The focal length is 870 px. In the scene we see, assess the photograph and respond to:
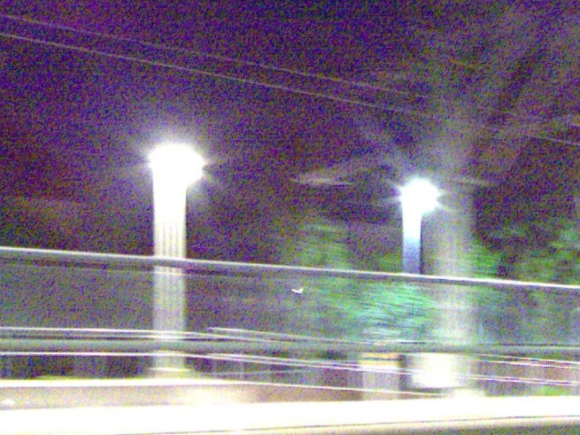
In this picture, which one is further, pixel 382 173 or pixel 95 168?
pixel 382 173

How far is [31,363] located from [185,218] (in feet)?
67.2

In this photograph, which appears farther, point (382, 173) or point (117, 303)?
point (382, 173)

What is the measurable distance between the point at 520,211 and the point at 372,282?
5.47 m

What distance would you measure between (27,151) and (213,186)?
11.7 meters

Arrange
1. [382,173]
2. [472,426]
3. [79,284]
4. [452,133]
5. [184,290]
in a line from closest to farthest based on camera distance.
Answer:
[472,426] → [452,133] → [79,284] → [184,290] → [382,173]

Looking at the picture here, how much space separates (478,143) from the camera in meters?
28.9

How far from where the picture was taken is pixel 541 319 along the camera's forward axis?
3070 centimetres

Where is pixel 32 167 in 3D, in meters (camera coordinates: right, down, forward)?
(-8.84, -1.61, 29.69)

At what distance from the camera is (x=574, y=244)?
96.3 feet

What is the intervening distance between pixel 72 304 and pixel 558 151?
51.1 feet

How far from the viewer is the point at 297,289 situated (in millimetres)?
25904

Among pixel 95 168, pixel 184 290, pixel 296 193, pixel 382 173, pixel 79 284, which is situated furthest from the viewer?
pixel 382 173

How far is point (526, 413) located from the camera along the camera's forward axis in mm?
5803

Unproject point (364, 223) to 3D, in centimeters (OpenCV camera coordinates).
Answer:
(298, 29, 3606)

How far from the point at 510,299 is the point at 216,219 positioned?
1233 centimetres

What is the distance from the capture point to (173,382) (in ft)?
45.8

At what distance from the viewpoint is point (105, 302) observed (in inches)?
823

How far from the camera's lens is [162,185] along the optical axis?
56.5 ft

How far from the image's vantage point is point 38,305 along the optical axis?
20126 mm

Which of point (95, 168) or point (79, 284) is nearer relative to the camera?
point (79, 284)

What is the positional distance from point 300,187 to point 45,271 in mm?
8297

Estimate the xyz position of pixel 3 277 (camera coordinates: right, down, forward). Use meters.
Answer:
(-6.55, 1.30, 19.46)
